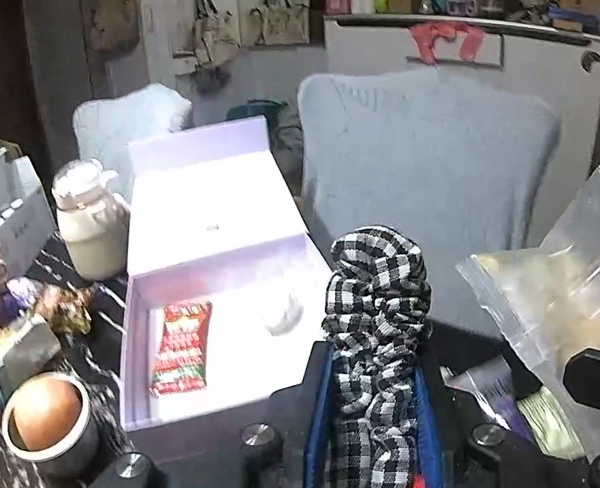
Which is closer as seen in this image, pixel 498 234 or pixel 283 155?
pixel 498 234

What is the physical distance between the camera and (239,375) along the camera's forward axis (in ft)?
1.290

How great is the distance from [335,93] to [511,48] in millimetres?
996

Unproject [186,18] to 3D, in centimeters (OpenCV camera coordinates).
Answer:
(-62.7, -114.7, 188.2)

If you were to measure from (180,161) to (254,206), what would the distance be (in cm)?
17.8

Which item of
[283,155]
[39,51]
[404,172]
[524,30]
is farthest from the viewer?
[39,51]

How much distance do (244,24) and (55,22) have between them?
181.8 centimetres

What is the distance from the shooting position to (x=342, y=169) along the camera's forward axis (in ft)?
2.330

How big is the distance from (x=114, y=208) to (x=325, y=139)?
371 millimetres

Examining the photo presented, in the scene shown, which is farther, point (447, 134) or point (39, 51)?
point (39, 51)

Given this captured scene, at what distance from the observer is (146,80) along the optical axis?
1.957 meters

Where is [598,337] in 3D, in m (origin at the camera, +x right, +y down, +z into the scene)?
(0.093, 0.030, 0.105)

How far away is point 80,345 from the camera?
1.492 ft

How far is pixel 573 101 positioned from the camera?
3.962 ft

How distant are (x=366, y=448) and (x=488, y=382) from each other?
9.74 inches

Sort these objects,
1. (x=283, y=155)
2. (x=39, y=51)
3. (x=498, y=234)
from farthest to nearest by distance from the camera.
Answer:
(x=39, y=51), (x=283, y=155), (x=498, y=234)

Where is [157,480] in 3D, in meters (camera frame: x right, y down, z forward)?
(-0.031, 0.048, 0.073)

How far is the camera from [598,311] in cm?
10.5

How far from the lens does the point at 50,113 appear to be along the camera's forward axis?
3193mm

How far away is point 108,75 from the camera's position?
89.59 inches

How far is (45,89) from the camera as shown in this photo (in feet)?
10.104

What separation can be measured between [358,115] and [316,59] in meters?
1.645
